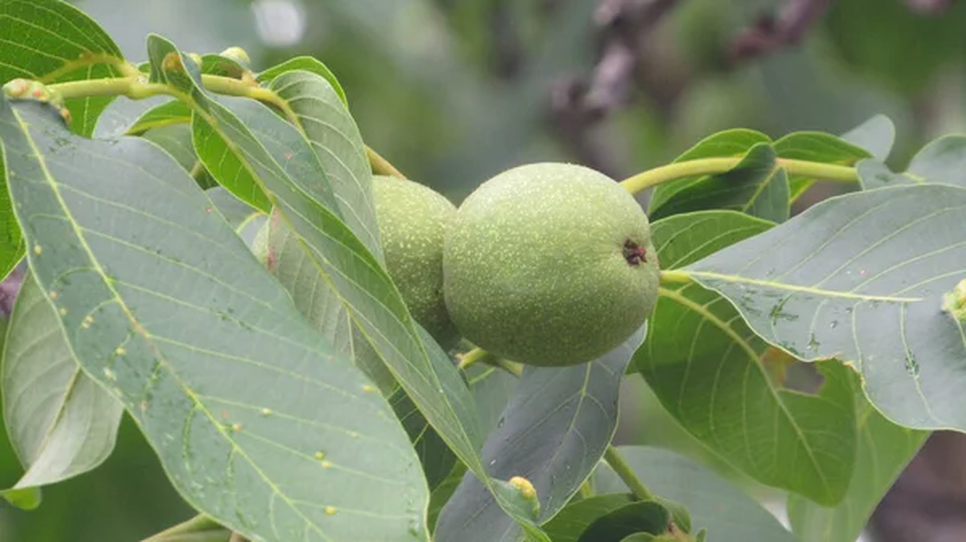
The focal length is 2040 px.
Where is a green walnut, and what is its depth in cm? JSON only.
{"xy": [549, 266], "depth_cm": 40.9}
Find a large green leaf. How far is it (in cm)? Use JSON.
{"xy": [738, 375], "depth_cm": 48.0}
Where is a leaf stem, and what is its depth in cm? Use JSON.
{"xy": [730, 164], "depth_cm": 48.1}
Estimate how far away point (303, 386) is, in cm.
34.6
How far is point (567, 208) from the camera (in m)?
0.413
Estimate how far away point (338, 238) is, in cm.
36.3
